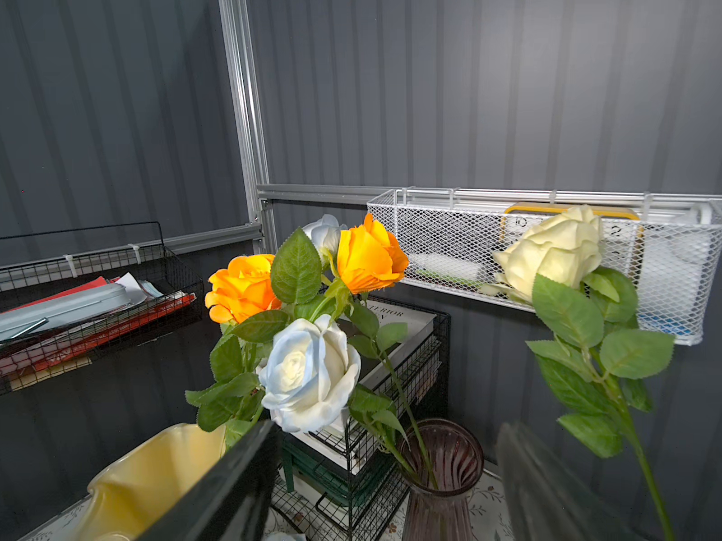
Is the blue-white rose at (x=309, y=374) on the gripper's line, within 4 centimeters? no
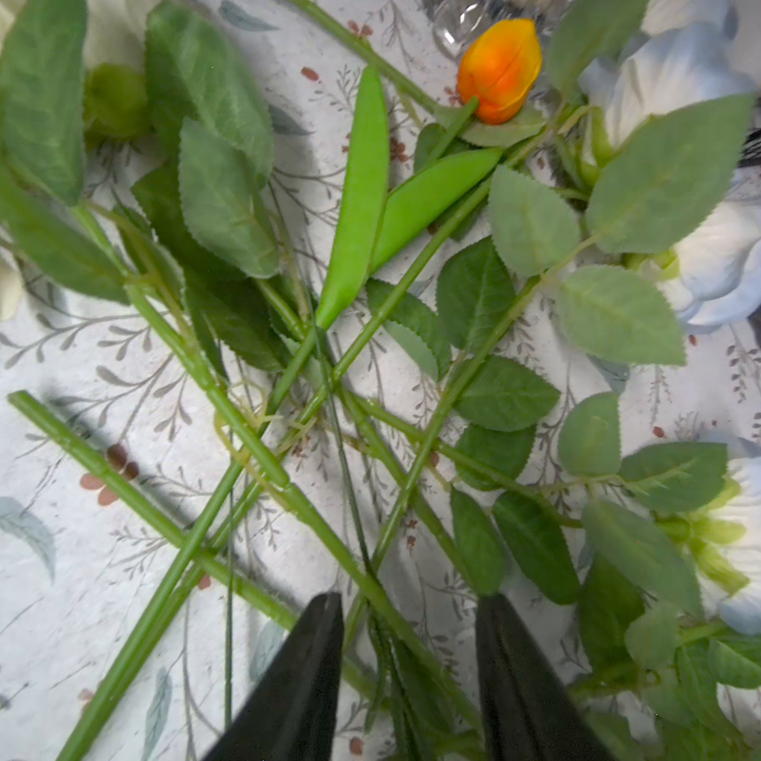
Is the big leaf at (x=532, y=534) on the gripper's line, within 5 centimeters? no
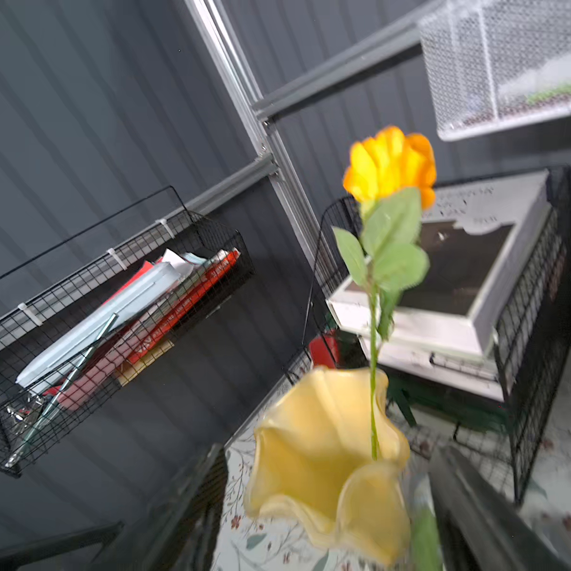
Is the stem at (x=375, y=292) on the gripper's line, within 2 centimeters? no
